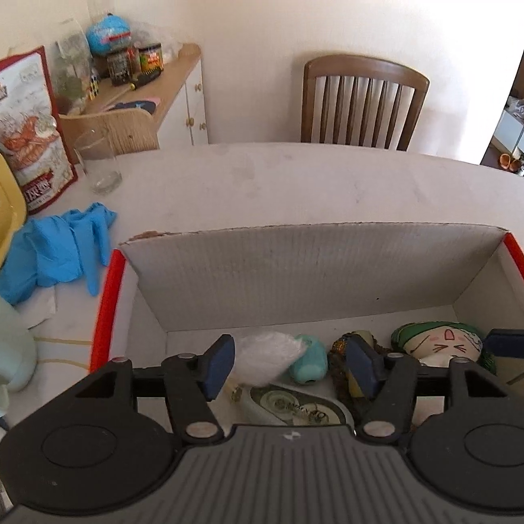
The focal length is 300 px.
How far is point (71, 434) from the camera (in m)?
0.047
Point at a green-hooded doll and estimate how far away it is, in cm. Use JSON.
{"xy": [439, 343], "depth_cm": 19.3}
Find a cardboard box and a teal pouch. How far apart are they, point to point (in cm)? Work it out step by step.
Cardboard box: at (310, 278), depth ~ 20.7 cm
Teal pouch: at (309, 363), depth ~ 21.0 cm
Difference across the image ~ 6.1 cm
Depth difference = 21.0 - 20.7 = 0.3 cm
Total distance = sqrt(difference across the image**2 + depth difference**2) = sqrt(6.1**2 + 0.3**2) = 6.1 cm
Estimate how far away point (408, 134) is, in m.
0.993
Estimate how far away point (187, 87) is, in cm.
61.8
